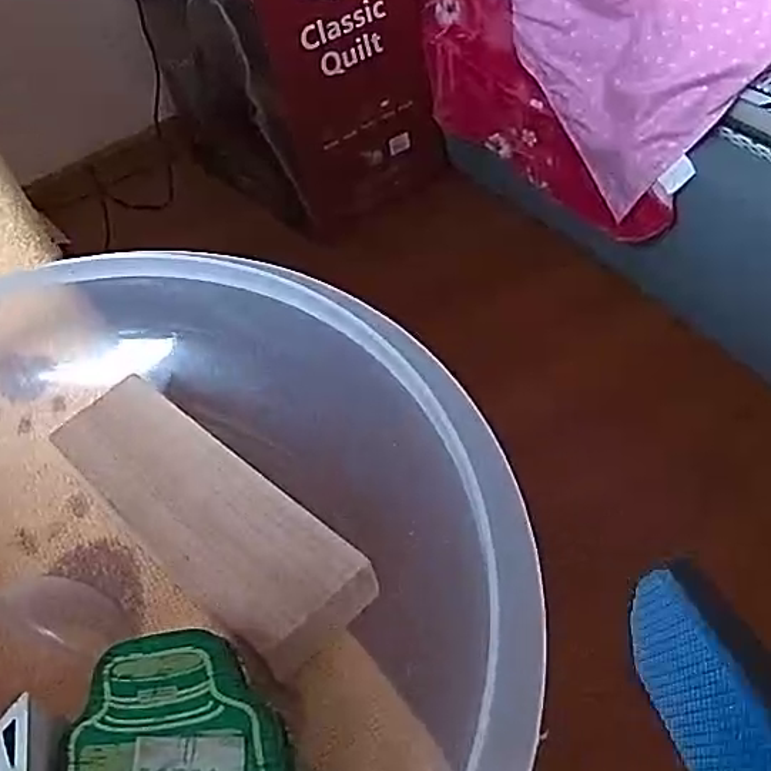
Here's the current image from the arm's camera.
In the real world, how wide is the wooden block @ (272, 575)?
2.9 cm.
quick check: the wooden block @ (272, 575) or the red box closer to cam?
The wooden block.
